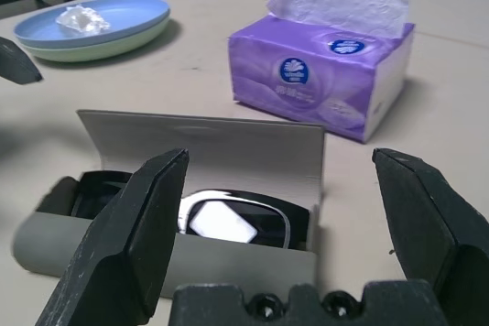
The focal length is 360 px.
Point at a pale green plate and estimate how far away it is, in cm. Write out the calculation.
Position in the image: (112, 48)
Edges: (36, 56), (159, 34)
Size in pixels = sqrt((159 - 36)**2 + (56 - 34)**2) = 125 px
Actual size ~ 14.4 cm
Depth = focal length * actual size / size in pixels = 360 * 14.4 / 125 = 41.5 cm
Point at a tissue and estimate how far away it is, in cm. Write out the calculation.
Position in the image: (79, 17)
Edges: (63, 12), (107, 29)
Size in pixels = sqrt((107 - 63)**2 + (29 - 12)**2) = 47 px
Actual size ~ 5.5 cm
Depth = focal length * actual size / size in pixels = 360 * 5.5 / 47 = 42.1 cm
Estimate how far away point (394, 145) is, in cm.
26.1
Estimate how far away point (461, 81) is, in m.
0.331
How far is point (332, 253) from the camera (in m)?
0.191
